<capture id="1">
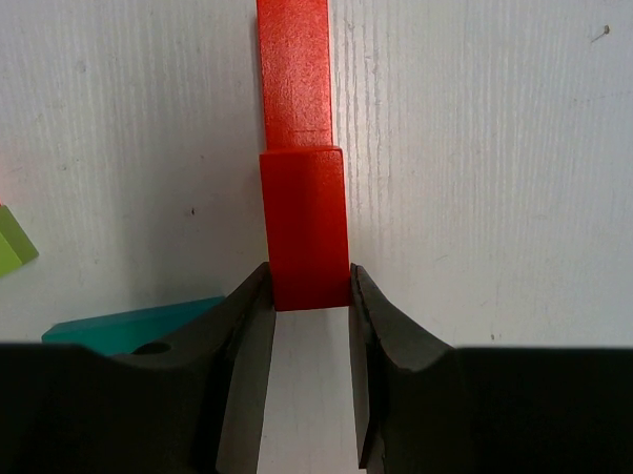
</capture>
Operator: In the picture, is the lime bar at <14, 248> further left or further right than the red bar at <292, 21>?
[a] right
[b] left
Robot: b
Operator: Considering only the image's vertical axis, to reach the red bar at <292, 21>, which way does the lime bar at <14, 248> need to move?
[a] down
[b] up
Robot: b
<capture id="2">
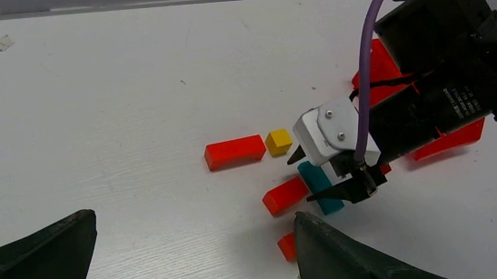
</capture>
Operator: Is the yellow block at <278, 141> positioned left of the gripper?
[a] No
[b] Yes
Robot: a
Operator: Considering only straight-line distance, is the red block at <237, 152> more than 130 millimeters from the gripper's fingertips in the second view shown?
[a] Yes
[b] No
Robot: a
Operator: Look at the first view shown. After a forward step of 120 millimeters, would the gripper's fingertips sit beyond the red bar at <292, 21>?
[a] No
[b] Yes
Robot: b
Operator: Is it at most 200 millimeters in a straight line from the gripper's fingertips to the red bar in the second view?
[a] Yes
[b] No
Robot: b
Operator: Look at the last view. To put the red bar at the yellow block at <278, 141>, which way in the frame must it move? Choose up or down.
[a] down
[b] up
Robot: b
